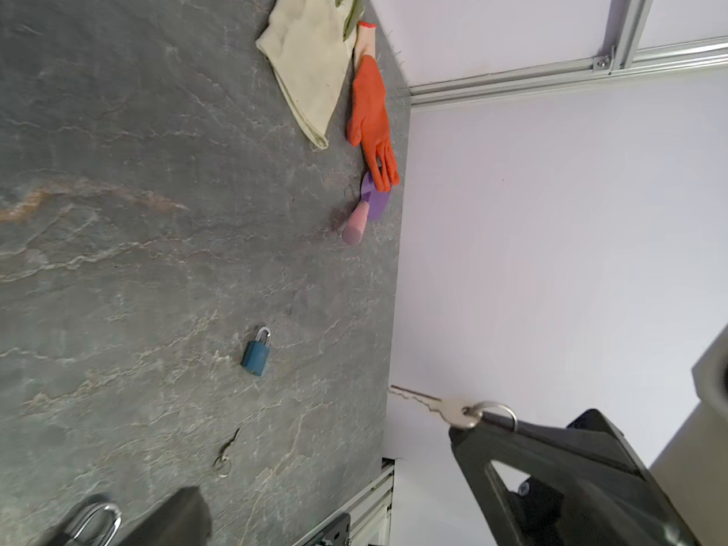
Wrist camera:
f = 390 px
Input: distance camera the point at column 60, row 279
Measure in centimetres. Return JSON.
Output: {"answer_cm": 22}
Input: distance camera the point at column 120, row 200
Measure in centimetres. Return JSON.
Output: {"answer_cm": 25}
Input: distance camera the point at column 161, row 323
Measure in centimetres. Return JSON.
Output: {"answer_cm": 28}
Input: distance camera the point at column 674, row 397
Measure in centimetres. Return JSON.
Output: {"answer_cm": 61}
Input: distance camera the point at column 270, row 139
Measure in centimetres. Return JSON.
Output: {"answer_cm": 39}
